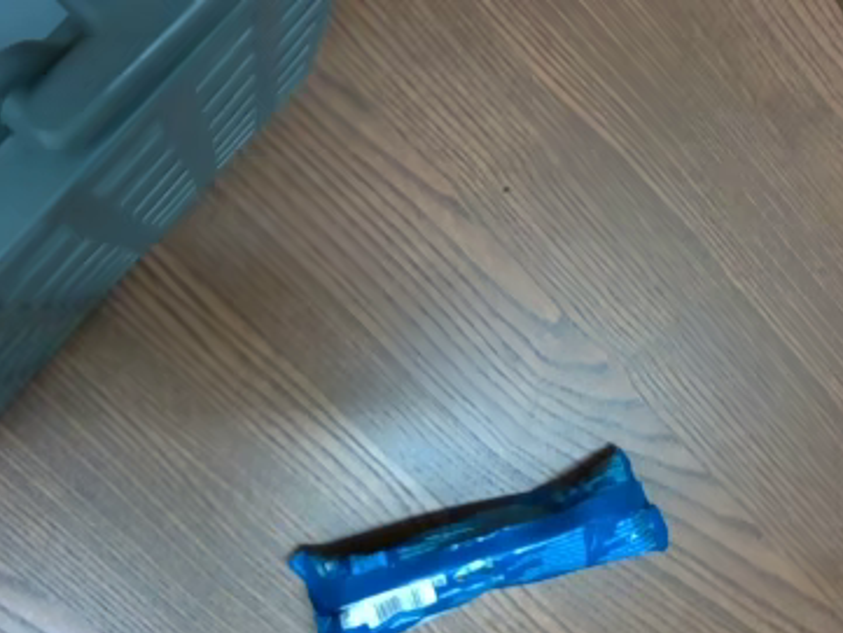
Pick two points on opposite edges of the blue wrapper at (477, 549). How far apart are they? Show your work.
Real size ≈ 18.1 cm
Edges: (315, 609), (642, 490)
Apparent size = √((642 - 315)² + (609 - 490)²) = 348 px
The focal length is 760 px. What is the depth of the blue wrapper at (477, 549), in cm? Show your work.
Distance = focal length · real size / apparent size = 760 · 18.1 / 348 = 39.5 cm
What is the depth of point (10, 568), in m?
0.36
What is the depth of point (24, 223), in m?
0.17
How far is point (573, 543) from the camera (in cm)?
39.9
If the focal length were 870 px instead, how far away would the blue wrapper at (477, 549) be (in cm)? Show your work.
Distance = focal length · real size / apparent size = 870 · 18.1 / 348 = 45.3 cm
